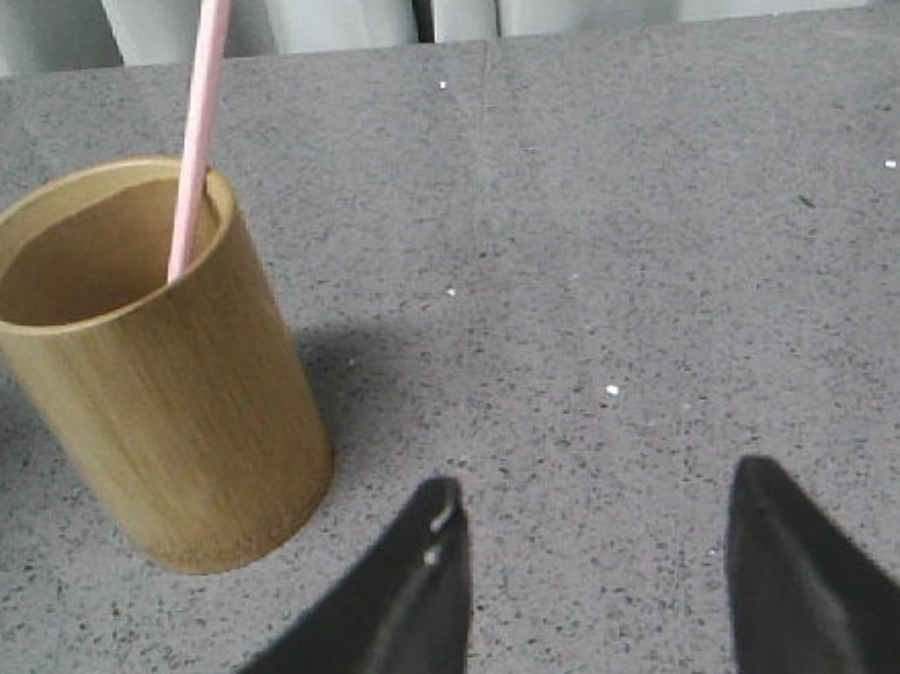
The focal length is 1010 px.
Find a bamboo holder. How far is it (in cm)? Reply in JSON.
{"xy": [171, 388], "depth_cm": 30.2}
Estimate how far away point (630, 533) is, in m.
0.368
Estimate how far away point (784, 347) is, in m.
0.431
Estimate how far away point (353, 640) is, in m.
0.078
